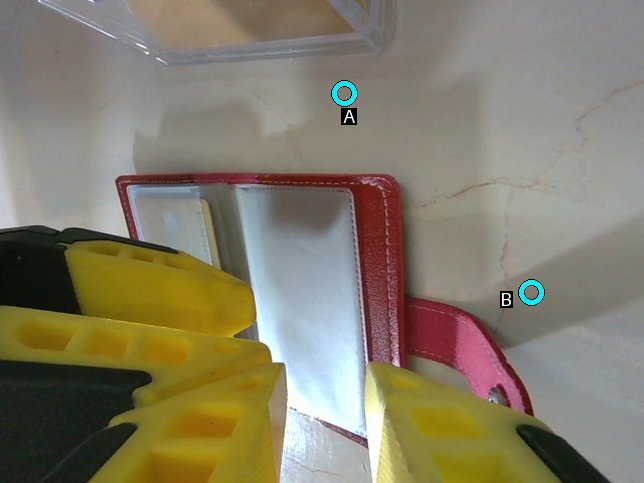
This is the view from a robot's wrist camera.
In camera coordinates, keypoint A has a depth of 11.9 cm.
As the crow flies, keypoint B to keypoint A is 7.8 cm.
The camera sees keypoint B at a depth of 10.5 cm.
